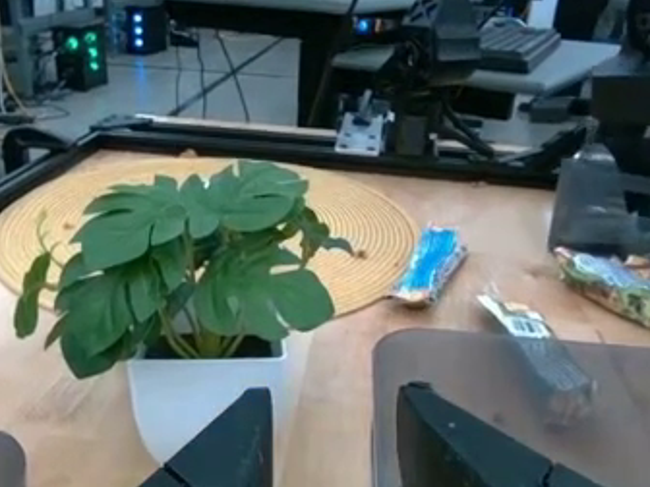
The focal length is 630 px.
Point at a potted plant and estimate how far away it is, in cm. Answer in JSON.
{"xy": [186, 288], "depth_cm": 22.6}
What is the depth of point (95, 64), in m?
4.88
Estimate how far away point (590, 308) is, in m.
0.44
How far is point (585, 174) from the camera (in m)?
0.48
